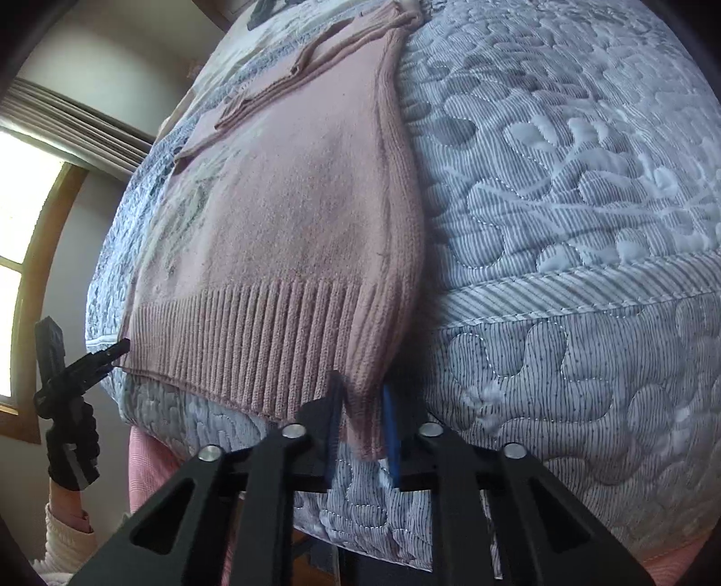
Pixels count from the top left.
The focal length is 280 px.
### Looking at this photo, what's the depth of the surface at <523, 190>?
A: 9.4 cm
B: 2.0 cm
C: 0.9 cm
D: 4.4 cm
A

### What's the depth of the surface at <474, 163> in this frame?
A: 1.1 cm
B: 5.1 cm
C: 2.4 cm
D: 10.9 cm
D

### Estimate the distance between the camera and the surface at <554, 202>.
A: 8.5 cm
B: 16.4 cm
A

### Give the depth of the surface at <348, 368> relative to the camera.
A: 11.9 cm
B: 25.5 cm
A

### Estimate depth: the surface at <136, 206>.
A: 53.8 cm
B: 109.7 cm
A

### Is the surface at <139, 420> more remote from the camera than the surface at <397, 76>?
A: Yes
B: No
A

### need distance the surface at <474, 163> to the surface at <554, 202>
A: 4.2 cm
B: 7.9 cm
A

